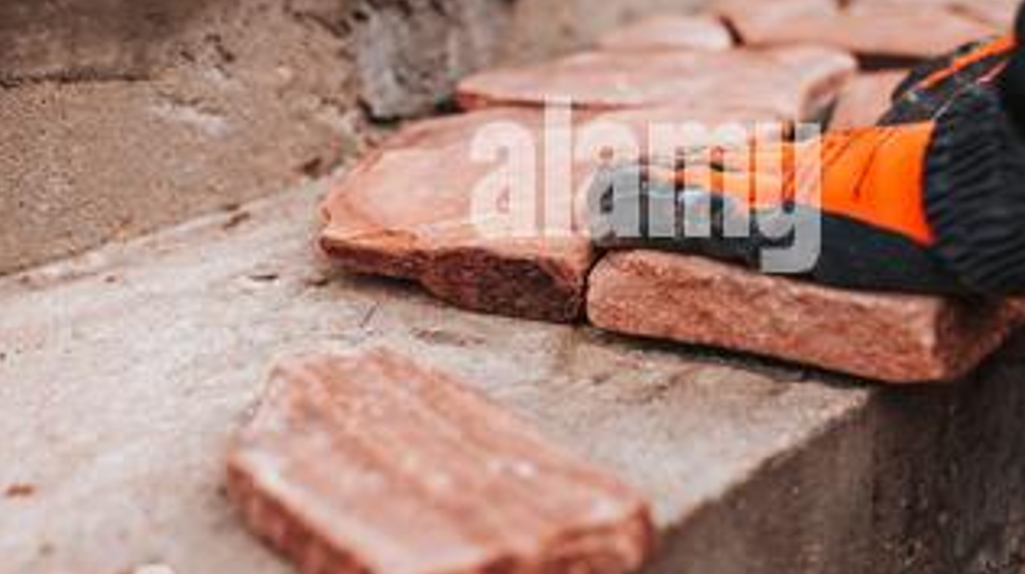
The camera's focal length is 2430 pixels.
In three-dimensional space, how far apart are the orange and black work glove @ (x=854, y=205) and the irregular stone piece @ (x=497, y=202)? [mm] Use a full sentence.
Taking depth into account, the orange and black work glove @ (x=854, y=205) and the irregular stone piece @ (x=497, y=202) are 193 mm apart.
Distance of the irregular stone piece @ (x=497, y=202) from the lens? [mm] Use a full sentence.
The distance between the lens and the irregular stone piece @ (x=497, y=202) is 1089 mm.
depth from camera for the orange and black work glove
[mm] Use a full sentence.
The distance from the camera to the orange and black work glove is 967 mm.
